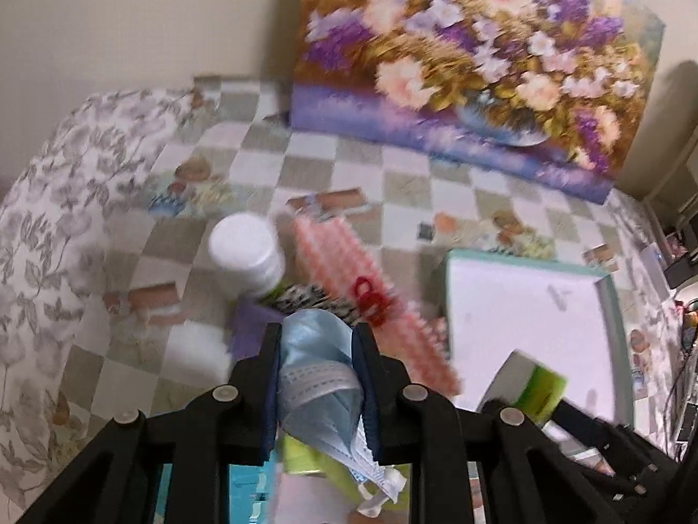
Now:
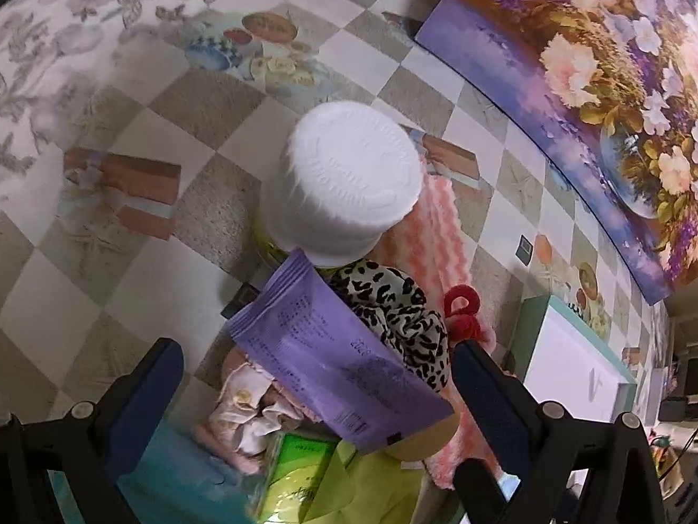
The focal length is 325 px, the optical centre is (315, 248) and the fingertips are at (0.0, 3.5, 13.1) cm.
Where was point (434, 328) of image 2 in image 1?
[340, 307]
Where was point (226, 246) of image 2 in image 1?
[217, 314]
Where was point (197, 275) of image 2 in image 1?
[206, 336]
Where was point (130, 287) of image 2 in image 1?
[171, 357]
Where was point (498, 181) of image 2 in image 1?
[385, 196]
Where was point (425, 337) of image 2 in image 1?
[337, 313]
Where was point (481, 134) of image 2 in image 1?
[360, 170]
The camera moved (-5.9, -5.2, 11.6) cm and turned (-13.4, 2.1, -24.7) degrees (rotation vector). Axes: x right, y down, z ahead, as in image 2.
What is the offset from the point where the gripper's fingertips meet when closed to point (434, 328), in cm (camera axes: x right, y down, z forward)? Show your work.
Match in image 1: (340, 307)
Lens distortion: too large to triangulate
Depth ≈ 15.5 cm
Right of the camera ≈ 6.1 cm
Down from the camera ≈ 4.0 cm
Offset = (right, down, depth) - fingertips = (6.1, 4.0, 15.5) - (0.0, 3.5, 13.1) = (6.1, 0.5, 2.4) cm
Between the fingers? no
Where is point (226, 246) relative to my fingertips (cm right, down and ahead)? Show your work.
Match in image 1: (217, 314)
Lens distortion: small
With the camera's turn undone = (217, 314) rotated by (13.4, -2.1, 24.7) degrees = (202, 190)
Parallax in y = 190 - 246 = -56 px
Pixels from centre = 190 - 248 = -58 px
Depth = (focal length * move down - pixels from centre * move ahead) / parallax = (325 * (-5.2) - (-58) * 11.6) / (-56) = (-1690 - (-672.8)) / (-56) = -1017.2 / (-56) = 18.2 cm
Right of the camera = (x - centre x) * depth / focal length = (226 - 315) * 18.2 / 325 = -5.0 cm
Down from the camera = (y - centre y) * depth / focal length = (246 - 248) * 18.2 / 325 = -0.1 cm
Offset = (right, down, depth) - fingertips = (-5.0, -0.1, 18.2) - (0.0, 3.5, 13.1) = (-5.0, -3.6, 5.1) cm
Between the fingers? no
